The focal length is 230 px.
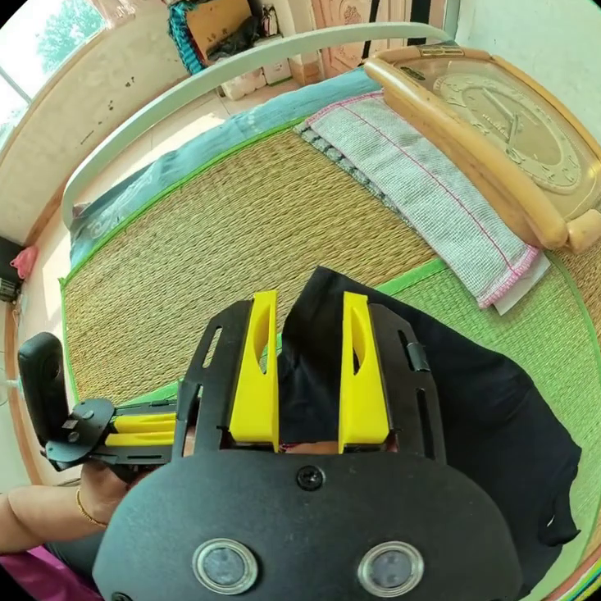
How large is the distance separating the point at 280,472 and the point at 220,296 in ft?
0.755

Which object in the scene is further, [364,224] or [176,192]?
[176,192]

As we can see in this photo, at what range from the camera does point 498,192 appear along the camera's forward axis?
0.182 metres

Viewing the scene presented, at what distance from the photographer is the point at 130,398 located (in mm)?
246

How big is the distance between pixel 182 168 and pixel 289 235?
0.243m

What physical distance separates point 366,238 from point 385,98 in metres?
0.251

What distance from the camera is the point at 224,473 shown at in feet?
0.144

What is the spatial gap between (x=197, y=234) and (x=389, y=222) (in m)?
0.242

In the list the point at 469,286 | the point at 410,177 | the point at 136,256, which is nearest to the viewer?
the point at 469,286

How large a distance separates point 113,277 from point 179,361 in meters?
0.202

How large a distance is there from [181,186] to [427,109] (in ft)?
1.227

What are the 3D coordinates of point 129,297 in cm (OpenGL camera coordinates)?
(-25.1, 0.5, -28.4)

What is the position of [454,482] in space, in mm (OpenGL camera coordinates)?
(38, -46, -38)

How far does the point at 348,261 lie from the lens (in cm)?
23.5

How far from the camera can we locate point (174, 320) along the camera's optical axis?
0.260 m

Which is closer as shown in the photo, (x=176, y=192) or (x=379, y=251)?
(x=379, y=251)

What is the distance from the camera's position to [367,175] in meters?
0.248

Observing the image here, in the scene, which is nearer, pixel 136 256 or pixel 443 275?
pixel 443 275

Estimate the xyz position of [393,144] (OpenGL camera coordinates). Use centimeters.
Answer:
(11.9, 20.5, -24.4)

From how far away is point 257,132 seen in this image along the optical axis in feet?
1.009

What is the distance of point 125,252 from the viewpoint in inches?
12.11

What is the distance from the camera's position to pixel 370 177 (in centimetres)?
24.7

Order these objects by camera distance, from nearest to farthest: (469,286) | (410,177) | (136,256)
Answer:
1. (469,286)
2. (410,177)
3. (136,256)
